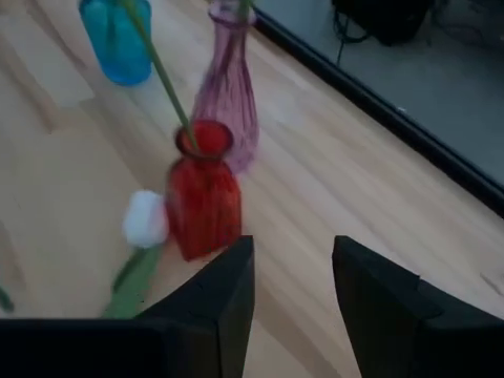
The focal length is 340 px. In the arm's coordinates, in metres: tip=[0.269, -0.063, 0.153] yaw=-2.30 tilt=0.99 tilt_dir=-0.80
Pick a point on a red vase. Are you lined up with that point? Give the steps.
Red vase: pixel (200, 198)
Spot straight below the gripper: (254, 353)
Gap right in the picture ≈ -0.045 m
Gap up in the picture ≈ 0.085 m
Picture right, in the arm's axes = (cos(yaw), sin(yaw)) = (cos(-2.30), sin(-2.30)) = (-0.666, -0.746)
Picture up, in the arm's axes = (-sin(yaw), cos(yaw)) = (0.746, -0.666)
Move = gap right * picture right + gap up * picture up = -0.045 * (-0.666, -0.746) + 0.085 * (0.746, -0.666) = (0.093, -0.023) m
New position = tip + move = (0.269, -0.063) + (0.093, -0.023) = (0.362, -0.086) m
Distance to move = sqrt(0.093^2 + (-0.023)^2) = 0.096 m
Lined up (within 0.02 m)? 0.096 >= 0.02, so no
